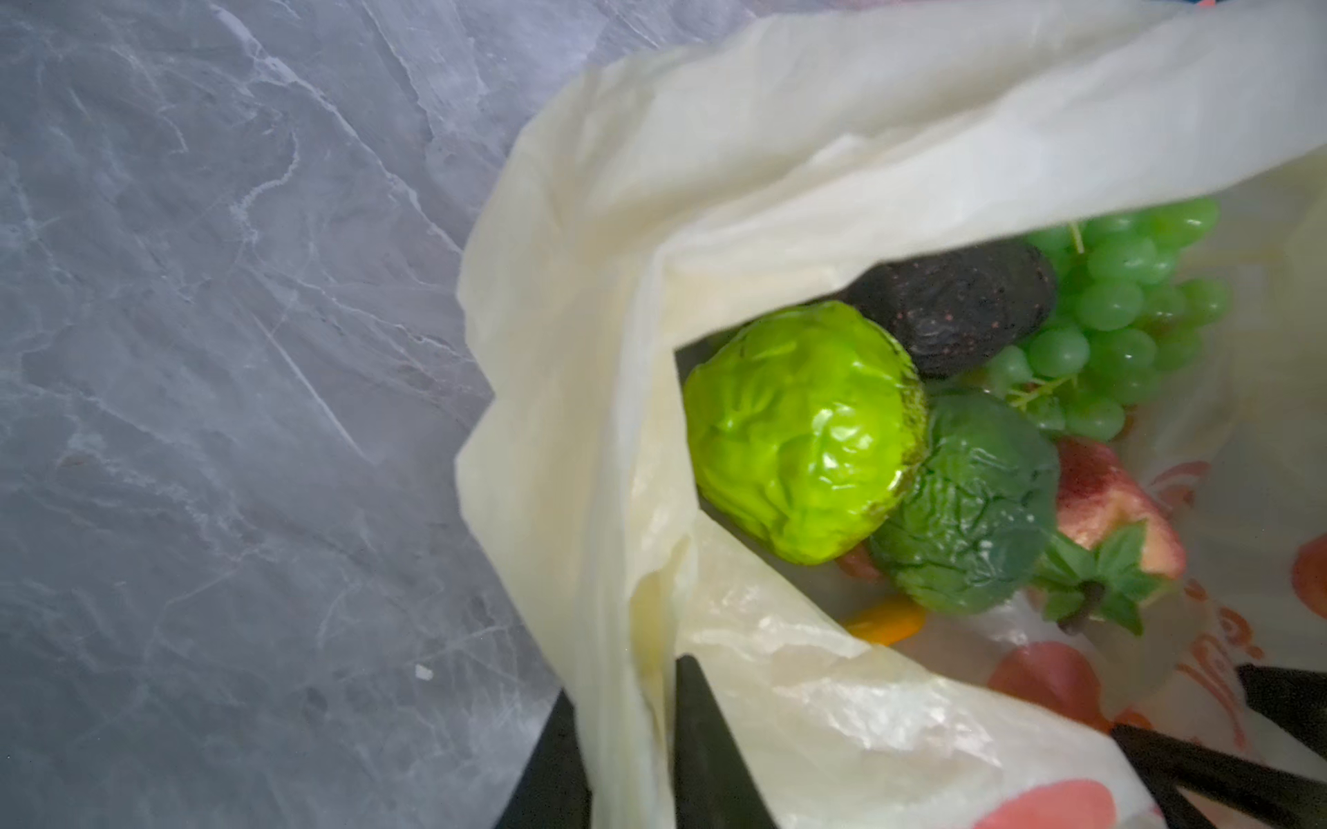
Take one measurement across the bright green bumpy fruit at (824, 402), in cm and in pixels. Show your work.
True span ≈ 6.3 cm
Edge pixels: (729, 519), (883, 330)
Span in the image = √((883 − 729)² + (519 − 330)²) = 244 px
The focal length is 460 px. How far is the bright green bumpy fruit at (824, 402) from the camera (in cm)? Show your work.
Depth = focal length × true span ÷ span in the image = 460 × 6.3 ÷ 244 = 11.9 cm
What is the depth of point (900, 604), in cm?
16.5
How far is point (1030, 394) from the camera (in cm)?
18.5
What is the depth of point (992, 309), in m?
0.159
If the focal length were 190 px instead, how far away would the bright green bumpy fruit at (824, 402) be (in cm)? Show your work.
Depth = focal length × true span ÷ span in the image = 190 × 6.3 ÷ 244 = 4.9 cm
